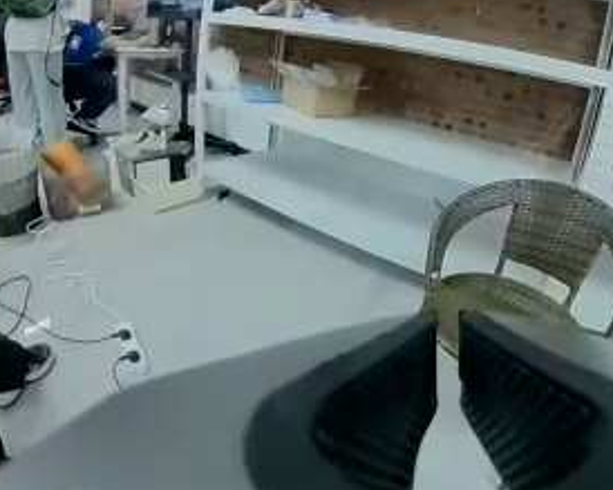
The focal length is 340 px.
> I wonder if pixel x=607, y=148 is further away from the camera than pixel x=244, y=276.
No
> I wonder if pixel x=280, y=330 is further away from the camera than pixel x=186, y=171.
No
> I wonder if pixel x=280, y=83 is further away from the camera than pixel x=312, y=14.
Yes
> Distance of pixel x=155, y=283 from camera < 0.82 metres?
No
